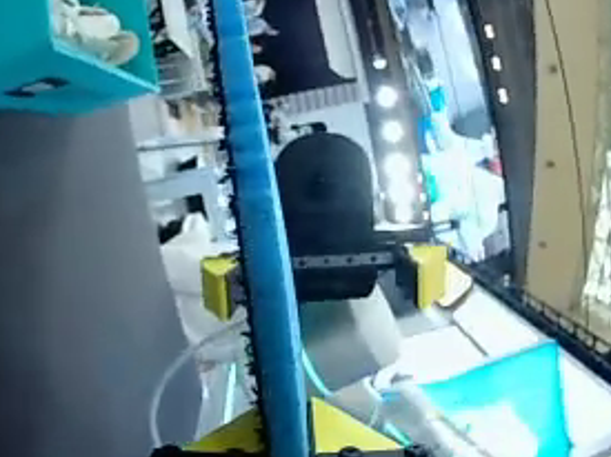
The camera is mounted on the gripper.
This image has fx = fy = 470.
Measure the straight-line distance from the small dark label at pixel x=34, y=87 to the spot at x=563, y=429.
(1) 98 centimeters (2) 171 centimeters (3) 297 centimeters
(2) 171 centimeters

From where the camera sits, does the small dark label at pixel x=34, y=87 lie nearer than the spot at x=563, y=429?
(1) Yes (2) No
(1) Yes

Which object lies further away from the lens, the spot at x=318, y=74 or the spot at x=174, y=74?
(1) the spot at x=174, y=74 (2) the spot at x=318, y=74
(2) the spot at x=318, y=74

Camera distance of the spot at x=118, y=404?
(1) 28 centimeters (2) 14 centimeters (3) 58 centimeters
(3) 58 centimeters

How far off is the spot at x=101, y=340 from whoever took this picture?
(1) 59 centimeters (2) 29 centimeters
(1) 59 centimeters

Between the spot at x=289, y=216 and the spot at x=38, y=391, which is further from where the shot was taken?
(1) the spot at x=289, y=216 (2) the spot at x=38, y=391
(2) the spot at x=38, y=391

